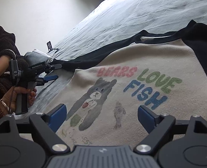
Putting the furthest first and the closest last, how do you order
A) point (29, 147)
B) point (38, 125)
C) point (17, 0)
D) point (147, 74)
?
1. point (17, 0)
2. point (147, 74)
3. point (38, 125)
4. point (29, 147)

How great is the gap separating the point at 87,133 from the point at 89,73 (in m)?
0.181

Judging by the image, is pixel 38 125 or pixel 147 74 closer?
pixel 38 125

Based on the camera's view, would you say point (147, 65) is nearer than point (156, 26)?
Yes

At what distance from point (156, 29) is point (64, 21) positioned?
6.772ft

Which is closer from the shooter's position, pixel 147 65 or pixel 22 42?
pixel 147 65

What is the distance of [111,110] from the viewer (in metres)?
0.225

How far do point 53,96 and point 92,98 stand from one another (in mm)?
186

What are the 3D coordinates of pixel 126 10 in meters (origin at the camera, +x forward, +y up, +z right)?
(0.703, 0.401, 0.127)

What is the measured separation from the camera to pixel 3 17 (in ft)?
4.773

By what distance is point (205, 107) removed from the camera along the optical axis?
0.390 ft

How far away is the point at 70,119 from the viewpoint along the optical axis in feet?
0.915

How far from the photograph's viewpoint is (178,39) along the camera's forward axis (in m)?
0.231

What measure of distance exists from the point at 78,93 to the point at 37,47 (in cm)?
181.9

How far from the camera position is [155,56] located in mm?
251

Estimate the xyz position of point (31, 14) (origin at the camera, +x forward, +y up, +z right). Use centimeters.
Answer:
(171.5, 99.4, -105.0)

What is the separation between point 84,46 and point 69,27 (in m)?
1.710

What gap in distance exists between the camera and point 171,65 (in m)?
0.205

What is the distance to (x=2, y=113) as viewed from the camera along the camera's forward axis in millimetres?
359

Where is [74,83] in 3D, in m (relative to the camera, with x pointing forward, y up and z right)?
(0.376, 0.000, -0.076)

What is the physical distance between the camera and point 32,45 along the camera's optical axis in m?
1.792

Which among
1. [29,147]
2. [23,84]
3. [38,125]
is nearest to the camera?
[29,147]

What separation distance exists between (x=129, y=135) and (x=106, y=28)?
570 mm
